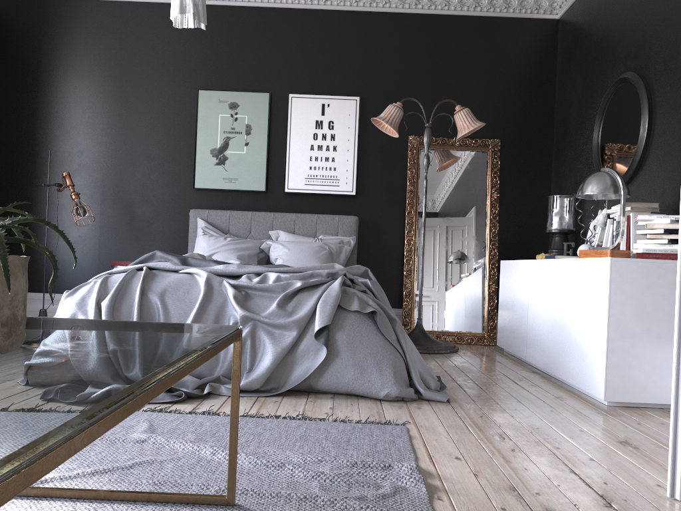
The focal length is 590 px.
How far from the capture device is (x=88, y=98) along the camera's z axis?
21.0 ft

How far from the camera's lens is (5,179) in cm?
639

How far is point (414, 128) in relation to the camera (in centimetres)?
637

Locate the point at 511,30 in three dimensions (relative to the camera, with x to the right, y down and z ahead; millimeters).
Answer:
(1841, -2557, 6365)

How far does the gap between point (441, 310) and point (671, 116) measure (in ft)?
9.41

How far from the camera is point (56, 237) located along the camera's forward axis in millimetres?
6393

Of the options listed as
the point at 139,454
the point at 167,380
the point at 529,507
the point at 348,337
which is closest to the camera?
the point at 167,380

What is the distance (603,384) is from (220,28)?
206 inches

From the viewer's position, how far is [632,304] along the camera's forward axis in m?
3.44

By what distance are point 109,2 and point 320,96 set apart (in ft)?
8.21

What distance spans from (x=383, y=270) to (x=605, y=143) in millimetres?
2500

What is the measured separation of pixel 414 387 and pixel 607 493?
1552 mm

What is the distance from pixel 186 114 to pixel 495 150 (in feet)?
11.0

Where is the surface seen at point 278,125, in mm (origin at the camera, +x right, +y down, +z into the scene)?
(-665, -1534, 6378)

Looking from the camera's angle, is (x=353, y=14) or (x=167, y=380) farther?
(x=353, y=14)

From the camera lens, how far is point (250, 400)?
325 cm

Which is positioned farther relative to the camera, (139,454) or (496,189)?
(496,189)

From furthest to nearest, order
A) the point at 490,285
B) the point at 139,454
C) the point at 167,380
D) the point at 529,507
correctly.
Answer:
1. the point at 490,285
2. the point at 139,454
3. the point at 529,507
4. the point at 167,380

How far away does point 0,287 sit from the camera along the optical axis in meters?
1.12

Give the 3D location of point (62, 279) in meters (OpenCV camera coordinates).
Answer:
(-3.01, 0.14, 6.39)

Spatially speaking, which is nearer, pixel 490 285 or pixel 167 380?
pixel 167 380

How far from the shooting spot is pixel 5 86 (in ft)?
21.0

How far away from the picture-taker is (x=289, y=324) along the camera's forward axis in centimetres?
348
